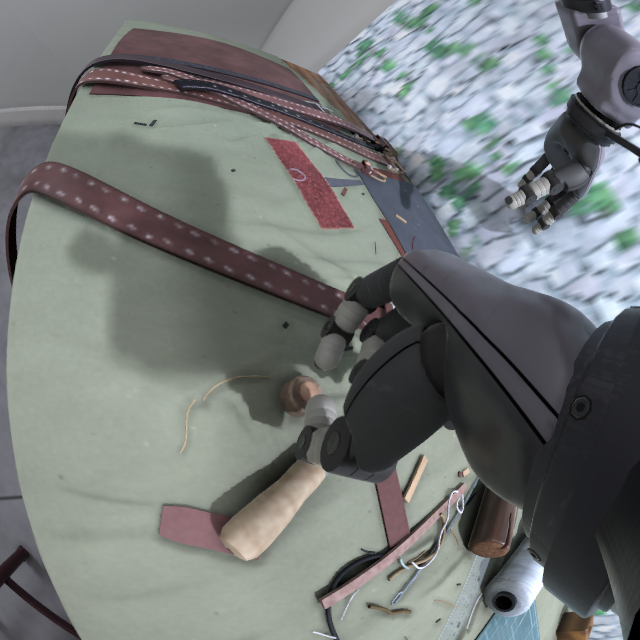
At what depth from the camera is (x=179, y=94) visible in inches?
10.24

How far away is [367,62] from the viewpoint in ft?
1.72

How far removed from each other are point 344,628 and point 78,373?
0.21m

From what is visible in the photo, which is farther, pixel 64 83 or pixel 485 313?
pixel 64 83

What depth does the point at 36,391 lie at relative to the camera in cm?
10.1

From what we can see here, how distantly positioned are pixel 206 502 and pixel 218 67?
0.54 metres

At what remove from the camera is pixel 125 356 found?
0.14 meters

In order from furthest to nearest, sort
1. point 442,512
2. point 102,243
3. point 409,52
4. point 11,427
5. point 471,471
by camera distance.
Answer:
point 409,52 > point 471,471 > point 442,512 > point 102,243 > point 11,427

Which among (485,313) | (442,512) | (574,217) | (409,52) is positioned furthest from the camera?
(409,52)

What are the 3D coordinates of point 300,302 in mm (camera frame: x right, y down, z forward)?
(-14, -12, 217)

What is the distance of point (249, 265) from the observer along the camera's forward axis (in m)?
0.21

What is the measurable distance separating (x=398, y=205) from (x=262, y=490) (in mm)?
392

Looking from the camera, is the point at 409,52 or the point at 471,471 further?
the point at 409,52

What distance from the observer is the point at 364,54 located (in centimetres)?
52.9

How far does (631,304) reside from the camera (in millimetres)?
264

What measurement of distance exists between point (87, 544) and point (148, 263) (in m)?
0.16

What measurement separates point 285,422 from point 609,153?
0.53 meters

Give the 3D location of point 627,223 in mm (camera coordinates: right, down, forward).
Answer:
(421, -132, 253)

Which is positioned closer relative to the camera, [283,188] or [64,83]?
[283,188]

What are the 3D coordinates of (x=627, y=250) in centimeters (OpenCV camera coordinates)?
(41.9, -9.5, 25.9)

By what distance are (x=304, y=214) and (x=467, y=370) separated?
247mm

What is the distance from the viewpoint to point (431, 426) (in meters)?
0.08

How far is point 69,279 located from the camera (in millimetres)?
133
